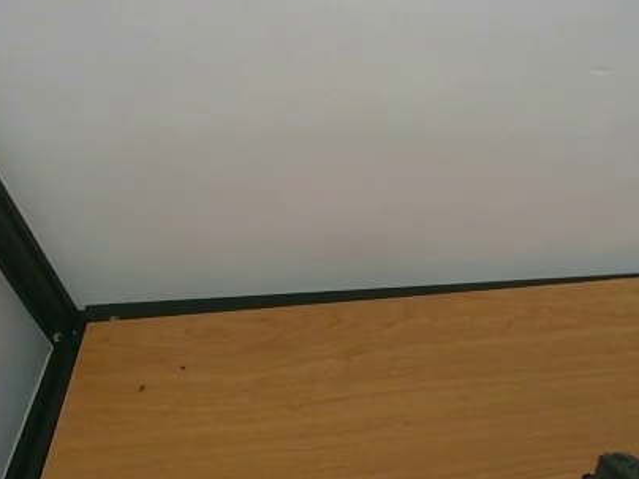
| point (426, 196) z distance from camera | 0.503 m |
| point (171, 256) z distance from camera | 0.557 m |
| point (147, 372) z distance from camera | 0.518 m |
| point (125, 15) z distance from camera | 0.397 m |
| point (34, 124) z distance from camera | 0.456 m |
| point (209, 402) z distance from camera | 0.490 m |
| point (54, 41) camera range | 0.409 m |
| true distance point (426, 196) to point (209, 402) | 0.240 m |
